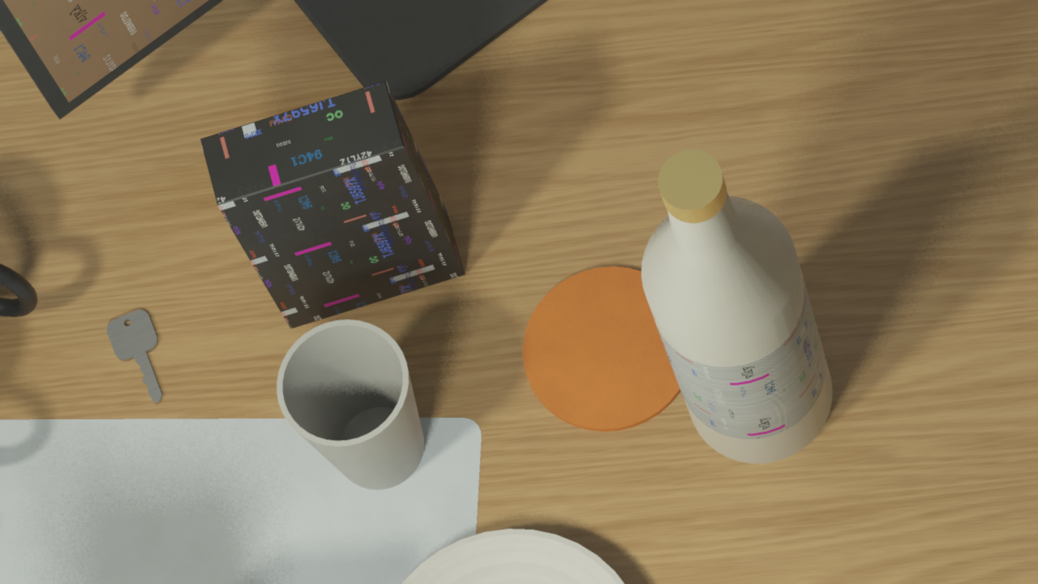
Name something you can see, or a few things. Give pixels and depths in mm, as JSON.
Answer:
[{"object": "cup", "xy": [353, 401], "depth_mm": 2351}, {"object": "bottle", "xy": [735, 316], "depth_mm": 2140}]

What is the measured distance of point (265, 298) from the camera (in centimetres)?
240.0

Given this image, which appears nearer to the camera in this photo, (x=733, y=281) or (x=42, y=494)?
(x=733, y=281)

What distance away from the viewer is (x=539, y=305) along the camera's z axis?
2.370 metres

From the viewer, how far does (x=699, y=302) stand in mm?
2134

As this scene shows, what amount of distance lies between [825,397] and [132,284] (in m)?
0.387

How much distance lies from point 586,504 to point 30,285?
315 mm

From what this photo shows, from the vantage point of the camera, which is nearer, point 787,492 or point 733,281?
point 733,281

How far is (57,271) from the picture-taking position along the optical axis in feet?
7.957

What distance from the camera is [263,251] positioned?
2291 mm

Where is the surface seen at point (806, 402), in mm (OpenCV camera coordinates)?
(146, 56, 2274)

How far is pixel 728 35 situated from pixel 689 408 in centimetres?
23.1

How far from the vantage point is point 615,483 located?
2.332 m

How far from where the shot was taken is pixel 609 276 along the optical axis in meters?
2.369

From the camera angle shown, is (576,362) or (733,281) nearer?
(733,281)

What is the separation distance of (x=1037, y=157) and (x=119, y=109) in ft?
1.649

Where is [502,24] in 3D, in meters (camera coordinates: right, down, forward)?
(-0.009, -0.145, 2.425)

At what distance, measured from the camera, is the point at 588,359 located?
235.5 centimetres
